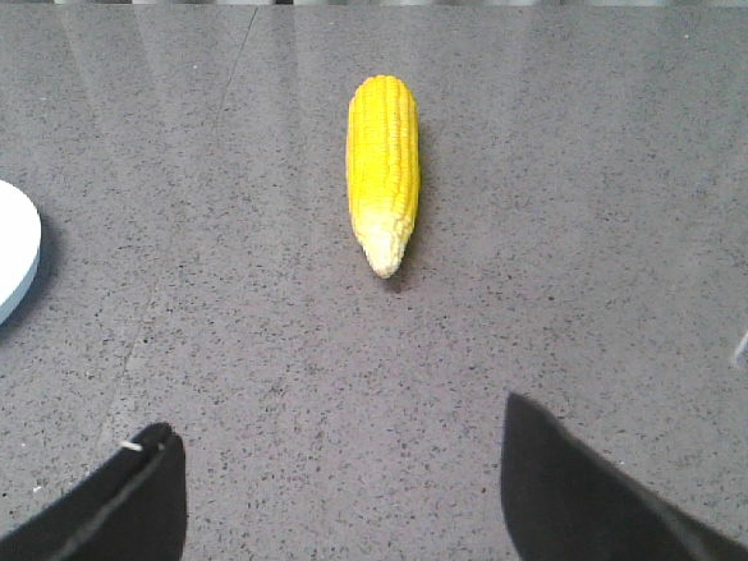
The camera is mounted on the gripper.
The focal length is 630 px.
In the photo, the corn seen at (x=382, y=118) is found to the right of the gripper.
The forward offset of the corn from the gripper's fingertips along the gripper's axis is 13 inches.
Pointing the TCP at the corn means moving it in the image up.
